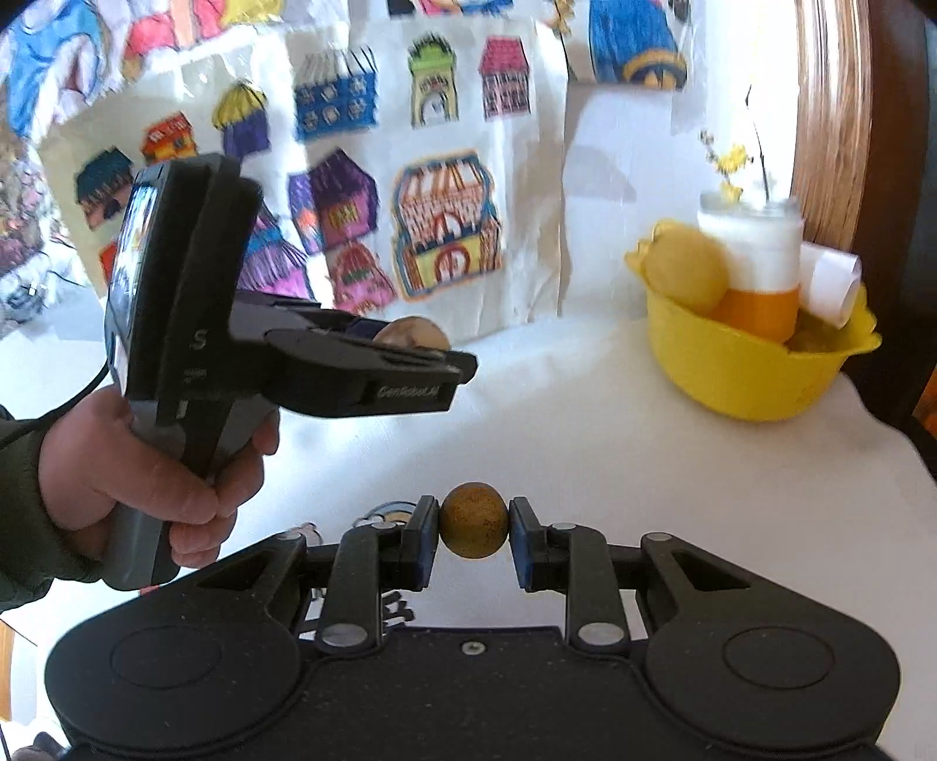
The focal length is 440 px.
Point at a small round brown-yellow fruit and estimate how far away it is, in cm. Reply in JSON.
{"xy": [473, 520], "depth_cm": 12.9}
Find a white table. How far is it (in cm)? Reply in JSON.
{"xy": [586, 422], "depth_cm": 32.2}
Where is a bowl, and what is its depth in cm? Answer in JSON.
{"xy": [744, 375], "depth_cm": 25.1}
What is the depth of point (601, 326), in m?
0.404
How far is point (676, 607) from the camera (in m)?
0.061
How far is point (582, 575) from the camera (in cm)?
7.5
